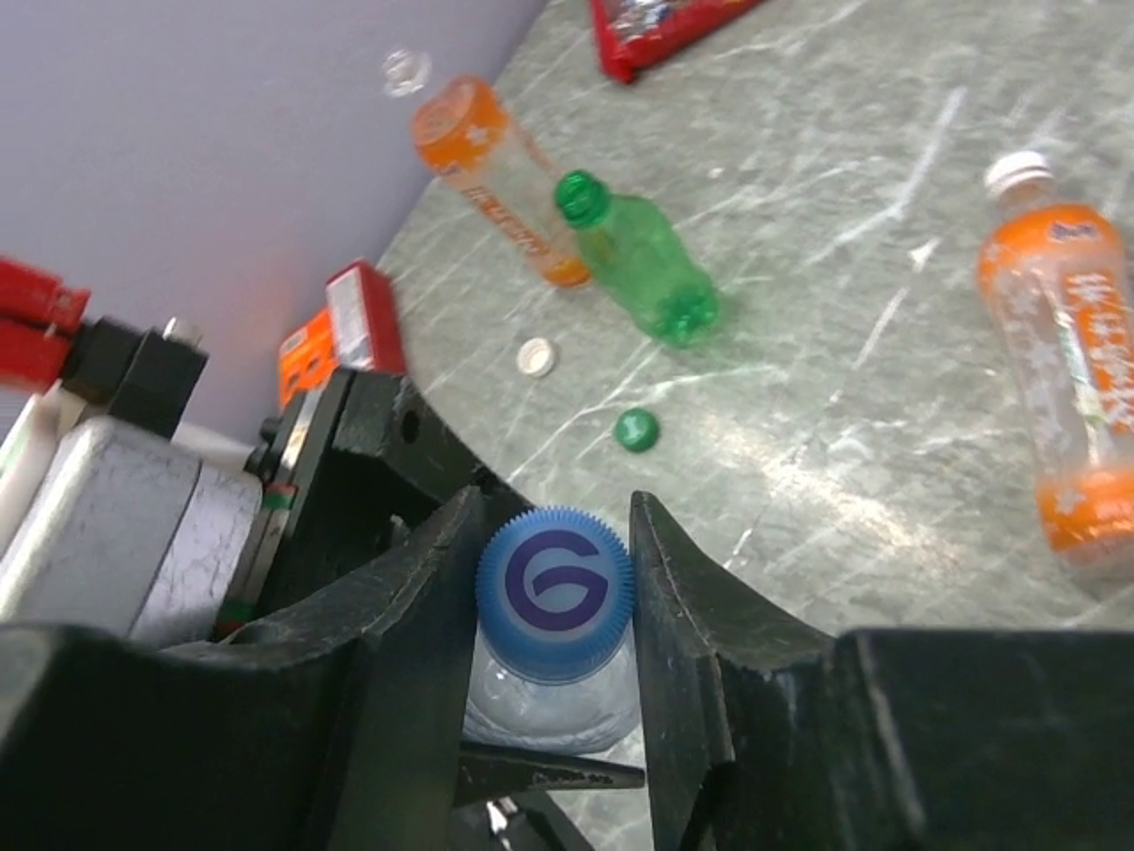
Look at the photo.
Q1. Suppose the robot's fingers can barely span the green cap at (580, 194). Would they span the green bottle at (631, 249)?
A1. no

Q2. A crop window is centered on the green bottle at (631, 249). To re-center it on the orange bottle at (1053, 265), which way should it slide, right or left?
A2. right

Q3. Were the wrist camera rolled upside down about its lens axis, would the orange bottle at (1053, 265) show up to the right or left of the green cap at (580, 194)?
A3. left

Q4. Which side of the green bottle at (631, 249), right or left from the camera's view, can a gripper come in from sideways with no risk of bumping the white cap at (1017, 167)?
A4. left

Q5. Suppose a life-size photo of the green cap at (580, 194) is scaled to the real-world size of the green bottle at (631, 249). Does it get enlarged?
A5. yes

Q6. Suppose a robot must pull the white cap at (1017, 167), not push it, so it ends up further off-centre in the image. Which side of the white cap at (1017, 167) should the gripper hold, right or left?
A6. right

